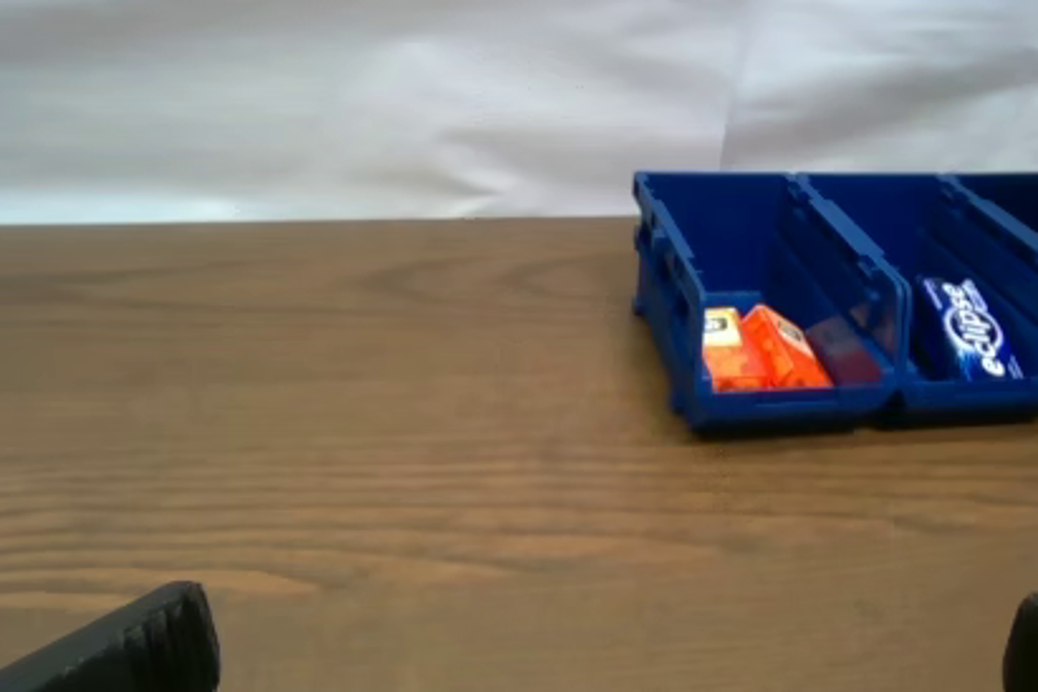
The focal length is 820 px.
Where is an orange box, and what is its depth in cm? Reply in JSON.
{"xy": [771, 332], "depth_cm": 42.3}
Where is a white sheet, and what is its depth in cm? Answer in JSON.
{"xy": [299, 49], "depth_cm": 53.2}
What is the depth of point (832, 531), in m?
0.35
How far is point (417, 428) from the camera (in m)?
0.40
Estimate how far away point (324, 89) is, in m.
0.55
